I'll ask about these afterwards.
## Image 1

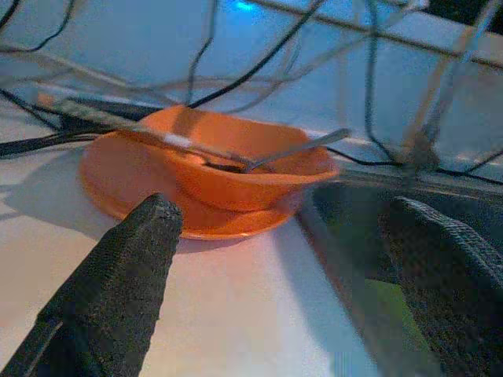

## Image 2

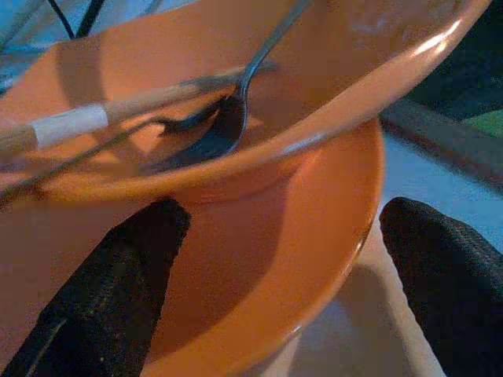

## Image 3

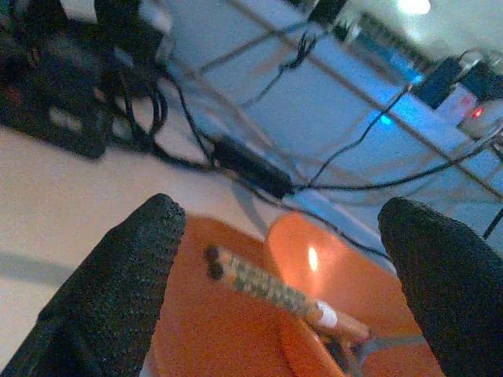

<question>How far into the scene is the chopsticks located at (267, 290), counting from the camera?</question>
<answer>5.1 in</answer>
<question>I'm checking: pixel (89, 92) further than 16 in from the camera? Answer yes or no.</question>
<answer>no</answer>
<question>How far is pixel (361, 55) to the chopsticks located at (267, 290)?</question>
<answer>15.5 in</answer>
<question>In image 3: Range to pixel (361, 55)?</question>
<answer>16.7 in</answer>
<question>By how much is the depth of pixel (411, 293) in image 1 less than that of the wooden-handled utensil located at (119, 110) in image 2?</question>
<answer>1.0 in</answer>
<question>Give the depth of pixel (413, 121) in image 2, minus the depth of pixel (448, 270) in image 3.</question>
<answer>3.5 in</answer>
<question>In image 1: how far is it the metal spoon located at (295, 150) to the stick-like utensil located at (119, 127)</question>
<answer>6.9 in</answer>
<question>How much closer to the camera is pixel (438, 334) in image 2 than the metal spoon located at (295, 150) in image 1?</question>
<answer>10.3 in</answer>
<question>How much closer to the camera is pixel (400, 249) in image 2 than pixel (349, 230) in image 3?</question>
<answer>17.0 in</answer>
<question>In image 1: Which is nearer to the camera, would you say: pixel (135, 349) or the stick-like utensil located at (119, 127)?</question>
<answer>pixel (135, 349)</answer>
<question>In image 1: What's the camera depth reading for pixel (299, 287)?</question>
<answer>8.6 in</answer>
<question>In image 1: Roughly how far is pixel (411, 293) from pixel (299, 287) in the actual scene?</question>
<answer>5.6 in</answer>
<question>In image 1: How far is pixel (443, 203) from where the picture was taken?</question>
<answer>19.3 in</answer>
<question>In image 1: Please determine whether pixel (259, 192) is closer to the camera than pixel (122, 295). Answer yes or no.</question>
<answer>no</answer>
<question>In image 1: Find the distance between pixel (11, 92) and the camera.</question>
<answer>15.4 in</answer>
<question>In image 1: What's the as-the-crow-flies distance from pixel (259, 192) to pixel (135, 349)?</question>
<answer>7.3 in</answer>
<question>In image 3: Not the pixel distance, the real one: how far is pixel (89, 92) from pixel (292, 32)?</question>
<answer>12.0 in</answer>
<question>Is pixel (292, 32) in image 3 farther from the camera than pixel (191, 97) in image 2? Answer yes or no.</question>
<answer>yes</answer>
